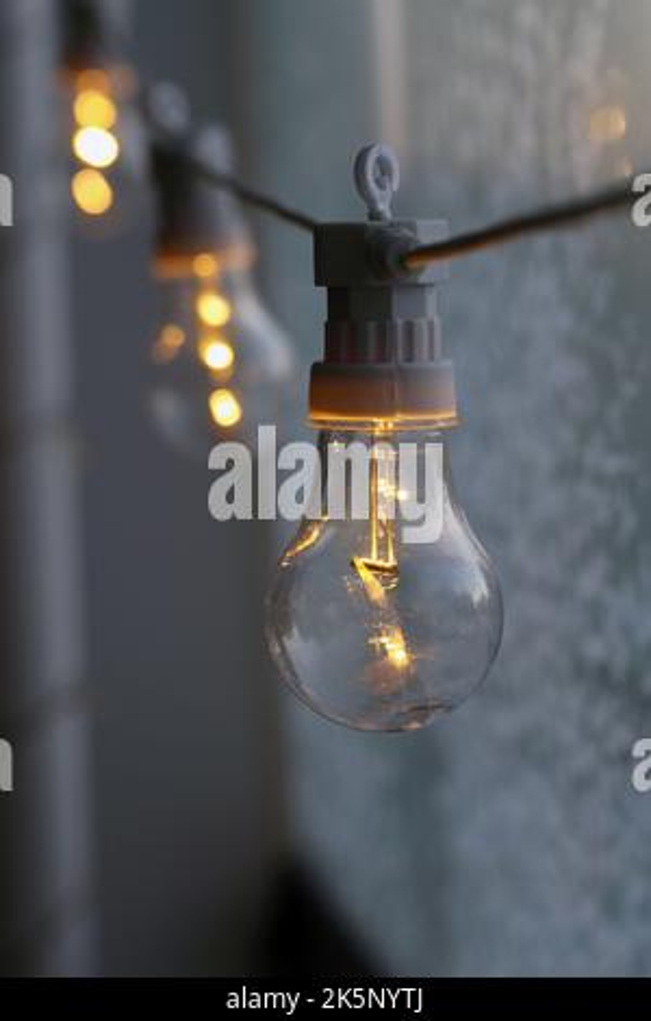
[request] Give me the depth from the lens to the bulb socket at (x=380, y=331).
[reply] 493 millimetres.
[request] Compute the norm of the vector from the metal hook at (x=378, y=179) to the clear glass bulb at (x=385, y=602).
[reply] 91 millimetres.
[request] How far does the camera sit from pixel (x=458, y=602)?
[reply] 492 millimetres.
